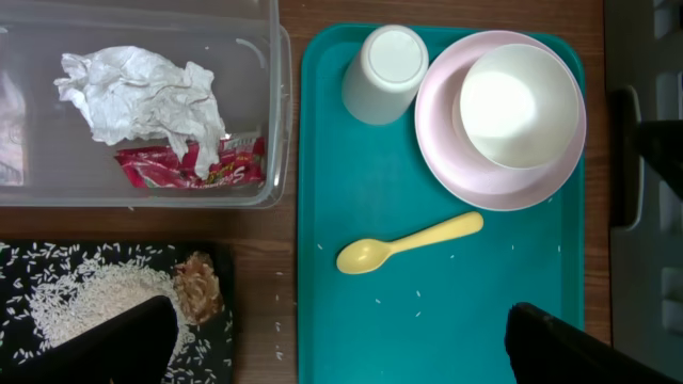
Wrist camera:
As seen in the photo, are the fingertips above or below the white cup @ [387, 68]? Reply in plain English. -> In the photo, the fingertips are below the white cup @ [387, 68].
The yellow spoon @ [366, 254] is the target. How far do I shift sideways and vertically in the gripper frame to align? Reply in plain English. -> In the gripper's own frame, pointing the fingers straight at the yellow spoon @ [366, 254] calls for a shift of 0.9 inches to the right and 5.4 inches down.
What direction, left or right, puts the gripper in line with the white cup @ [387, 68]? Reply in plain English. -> To line up with the white cup @ [387, 68], the gripper must shift right.
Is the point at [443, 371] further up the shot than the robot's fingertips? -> No.
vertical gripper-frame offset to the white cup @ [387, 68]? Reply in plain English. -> Measured in the wrist cam image, the white cup @ [387, 68]'s vertical distance from the end effector's aim line is 1.6 inches up.
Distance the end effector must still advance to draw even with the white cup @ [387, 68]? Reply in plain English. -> Counting only the direction the gripper points, the white cup @ [387, 68] is ahead of the jaw tips by 8.8 inches.
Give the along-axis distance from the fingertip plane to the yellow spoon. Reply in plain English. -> The approach depth from the fingertips to the yellow spoon is about 8.5 inches.
